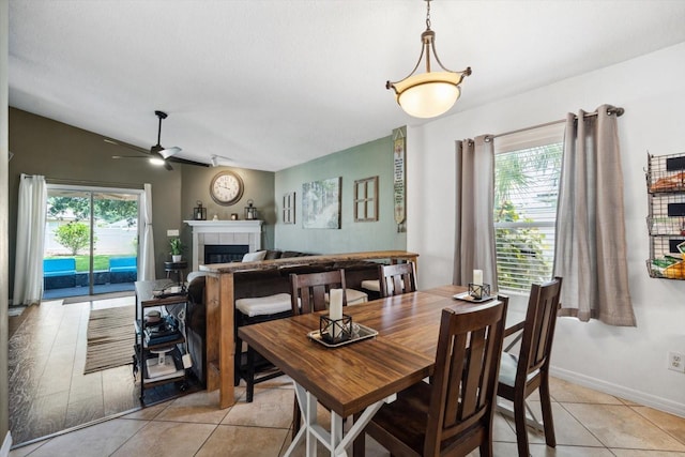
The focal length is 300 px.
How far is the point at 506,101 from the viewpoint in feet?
9.59

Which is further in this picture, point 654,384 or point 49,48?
point 49,48

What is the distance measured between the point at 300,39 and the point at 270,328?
6.64 feet

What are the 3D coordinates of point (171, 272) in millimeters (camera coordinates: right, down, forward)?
(-3475, 893, 6203)

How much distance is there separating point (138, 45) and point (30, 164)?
4228 mm

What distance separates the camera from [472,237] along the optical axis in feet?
10.1

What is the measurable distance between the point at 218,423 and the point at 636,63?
12.7 ft

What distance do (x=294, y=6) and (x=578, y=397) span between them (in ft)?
11.2

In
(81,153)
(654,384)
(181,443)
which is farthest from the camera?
(81,153)

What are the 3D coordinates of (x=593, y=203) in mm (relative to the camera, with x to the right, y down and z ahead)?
(1935, -190, 2350)

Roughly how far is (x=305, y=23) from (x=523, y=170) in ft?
7.44

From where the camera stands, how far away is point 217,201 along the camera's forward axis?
668cm

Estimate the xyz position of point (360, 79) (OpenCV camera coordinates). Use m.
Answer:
(0.16, -1.34, 2.74)

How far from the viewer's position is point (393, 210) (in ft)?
13.1

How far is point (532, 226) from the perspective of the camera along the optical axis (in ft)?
9.19

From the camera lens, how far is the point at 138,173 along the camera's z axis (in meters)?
5.97

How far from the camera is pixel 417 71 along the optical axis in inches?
98.8

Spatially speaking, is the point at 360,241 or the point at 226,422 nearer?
the point at 226,422

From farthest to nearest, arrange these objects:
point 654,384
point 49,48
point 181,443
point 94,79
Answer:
point 94,79 → point 49,48 → point 654,384 → point 181,443

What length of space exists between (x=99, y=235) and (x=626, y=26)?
7.56 metres

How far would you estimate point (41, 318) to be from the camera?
4.31 meters

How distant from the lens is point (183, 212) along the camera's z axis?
6430mm

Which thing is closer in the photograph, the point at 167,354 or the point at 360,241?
the point at 167,354
